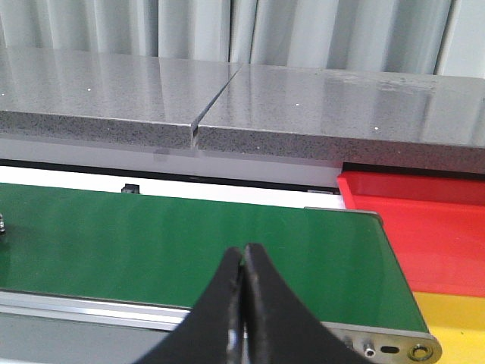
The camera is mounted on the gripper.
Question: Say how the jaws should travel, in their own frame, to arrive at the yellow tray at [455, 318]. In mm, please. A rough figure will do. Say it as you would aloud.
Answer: right by one hundred eighty-nine millimetres / down by one hundred sixty-nine millimetres / forward by one hundred seventy-four millimetres

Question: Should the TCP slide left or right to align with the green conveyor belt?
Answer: left

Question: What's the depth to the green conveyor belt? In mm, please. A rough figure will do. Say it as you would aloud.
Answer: three hundred thirteen millimetres

